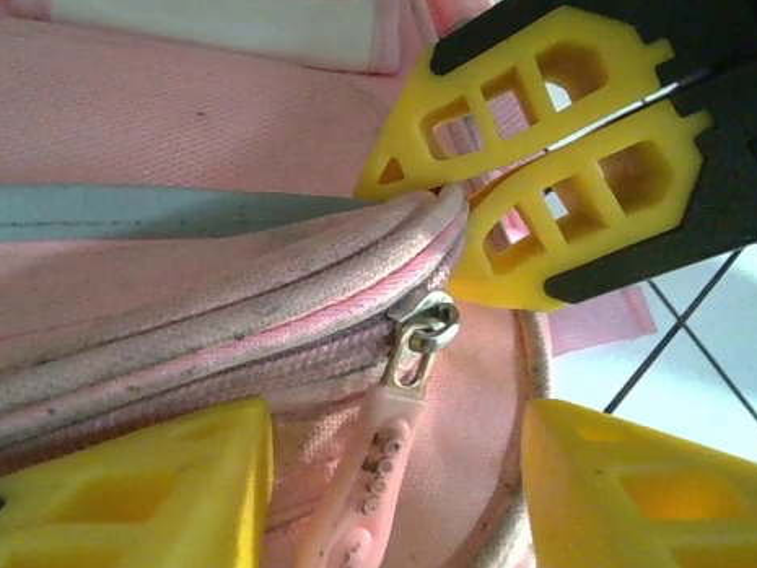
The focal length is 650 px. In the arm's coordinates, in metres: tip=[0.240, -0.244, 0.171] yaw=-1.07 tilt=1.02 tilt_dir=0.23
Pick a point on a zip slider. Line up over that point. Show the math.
Zip slider: pixel (344, 542)
Spot straight below the gripper: (387, 432)
Error right in the image ≈ -0.005 m
Error up in the image ≈ -0.015 m
Image right, in the arm's axes = (cos(yaw), sin(yaw)) = (cos(-1.07), sin(-1.07)) = (0.480, -0.877)
Image up, in the arm's axes = (-sin(yaw), cos(yaw)) = (0.877, 0.480)
Move = error right × image right + error up × image up = -0.005 × (0.480, -0.877) + (-0.015) × (0.877, 0.480) = (-0.016, -0.003) m
Goal = tip + move = (0.240, -0.244) + (-0.016, -0.003) = (0.224, -0.247) m
Distance to move = √((-0.016)² + (-0.003)²) = 0.016 m
Lined up to begin with (within 0.02 m)? 0.016 < 0.02, so yes
